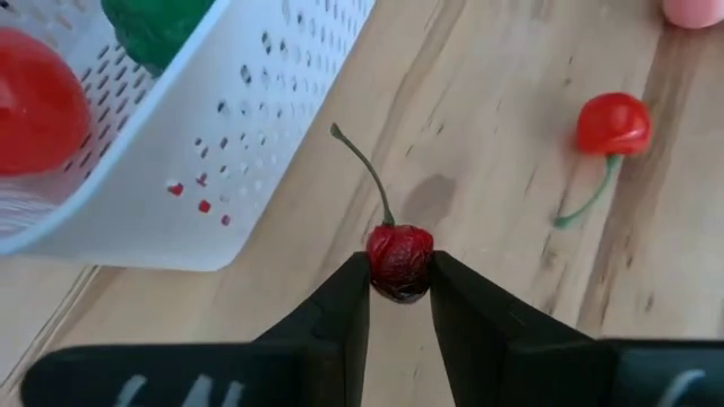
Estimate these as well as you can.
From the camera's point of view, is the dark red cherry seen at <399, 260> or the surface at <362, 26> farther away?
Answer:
the surface at <362, 26>
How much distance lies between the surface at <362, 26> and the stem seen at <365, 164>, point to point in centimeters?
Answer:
7.2 cm
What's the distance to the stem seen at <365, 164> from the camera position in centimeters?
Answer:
16.0 cm
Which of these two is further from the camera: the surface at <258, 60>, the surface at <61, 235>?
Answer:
the surface at <258, 60>
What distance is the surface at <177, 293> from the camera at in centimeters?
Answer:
14.8 cm
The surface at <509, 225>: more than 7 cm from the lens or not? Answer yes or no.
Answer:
yes
